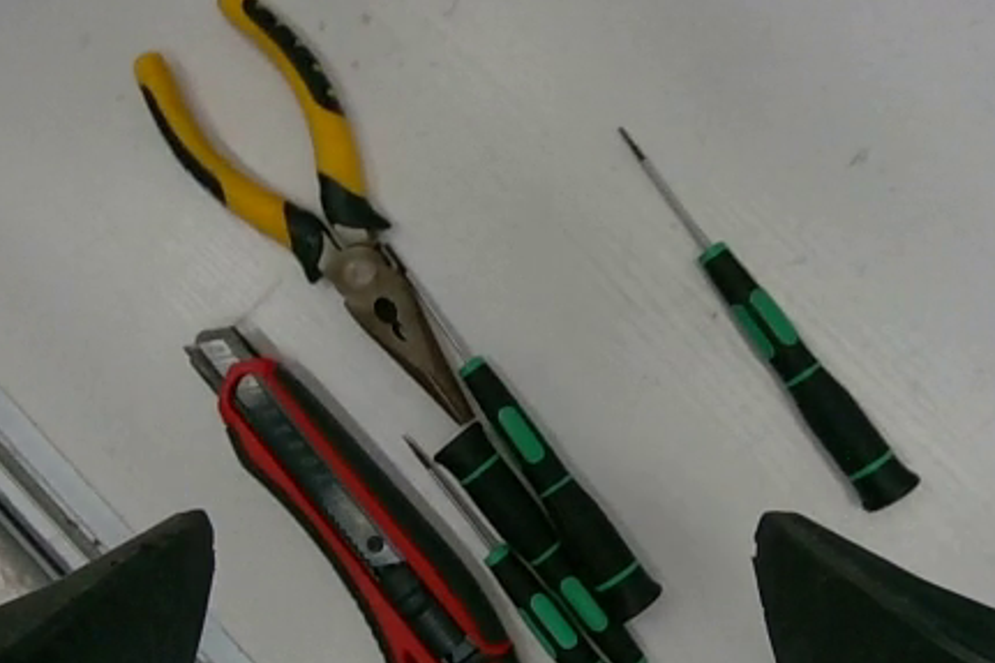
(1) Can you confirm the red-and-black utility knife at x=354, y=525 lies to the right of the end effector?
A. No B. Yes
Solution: A
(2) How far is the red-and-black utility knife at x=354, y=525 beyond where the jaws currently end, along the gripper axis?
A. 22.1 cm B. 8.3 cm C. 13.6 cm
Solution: B
